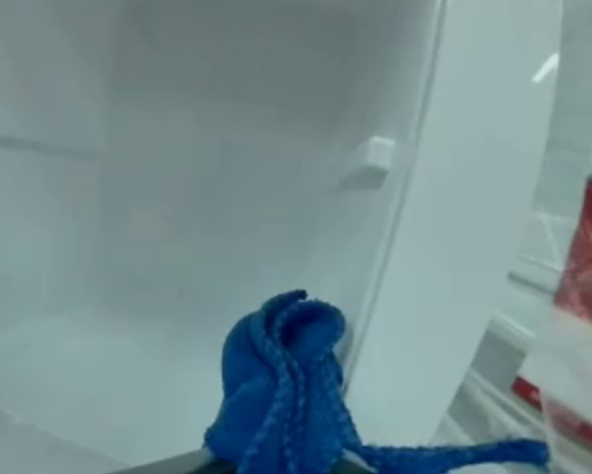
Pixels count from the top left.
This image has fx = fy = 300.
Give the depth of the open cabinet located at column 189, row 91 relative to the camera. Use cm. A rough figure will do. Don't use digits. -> twenty-three centimetres
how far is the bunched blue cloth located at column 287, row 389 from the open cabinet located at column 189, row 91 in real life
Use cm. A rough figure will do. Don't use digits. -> twenty-four centimetres
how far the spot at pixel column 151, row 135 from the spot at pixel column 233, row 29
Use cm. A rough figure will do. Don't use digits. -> eleven centimetres
